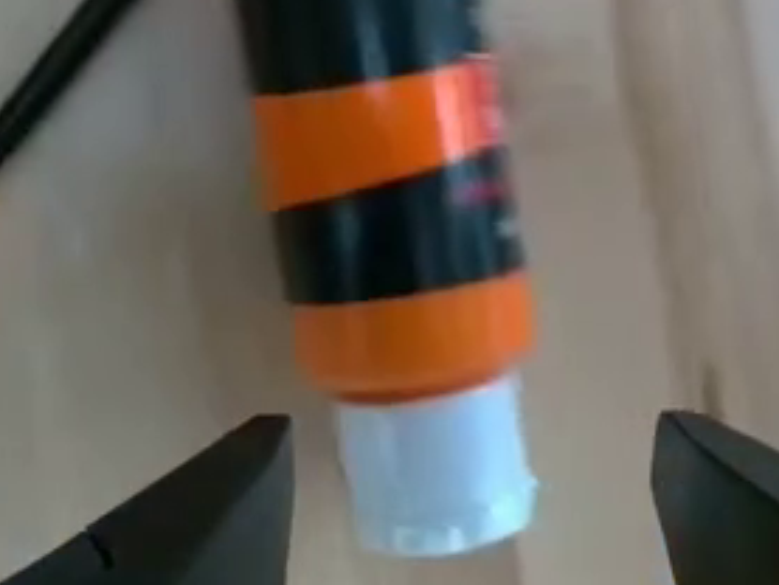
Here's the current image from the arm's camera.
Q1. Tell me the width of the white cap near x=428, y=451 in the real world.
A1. about 0.025 metres

